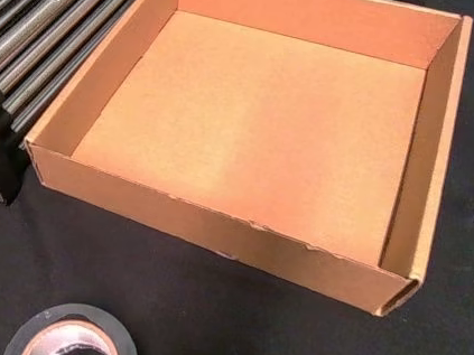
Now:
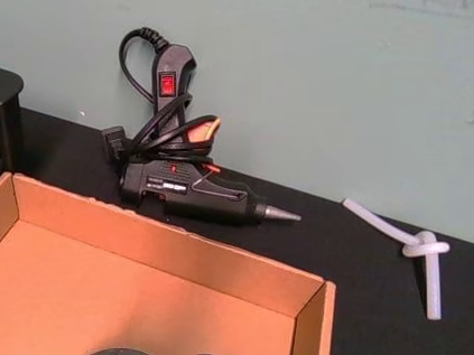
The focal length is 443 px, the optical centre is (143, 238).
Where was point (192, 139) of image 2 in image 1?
out of view
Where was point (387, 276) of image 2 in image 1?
out of view
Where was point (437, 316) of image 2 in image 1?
out of view
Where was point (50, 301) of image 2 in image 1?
[213, 61]
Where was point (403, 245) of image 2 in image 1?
out of view
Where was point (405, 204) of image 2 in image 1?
out of view
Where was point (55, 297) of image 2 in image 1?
[216, 58]
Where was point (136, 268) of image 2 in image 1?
[281, 39]
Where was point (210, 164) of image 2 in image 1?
out of view
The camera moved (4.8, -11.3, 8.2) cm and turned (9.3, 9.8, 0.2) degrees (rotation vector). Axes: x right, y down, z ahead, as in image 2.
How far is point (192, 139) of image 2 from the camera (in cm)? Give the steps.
Same point in image 1: out of view, so can't triangulate
Estimated depth ≈ 29.4 cm
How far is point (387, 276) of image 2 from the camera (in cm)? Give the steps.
Same point in image 1: out of view, so can't triangulate
Estimated depth ≈ 29.3 cm
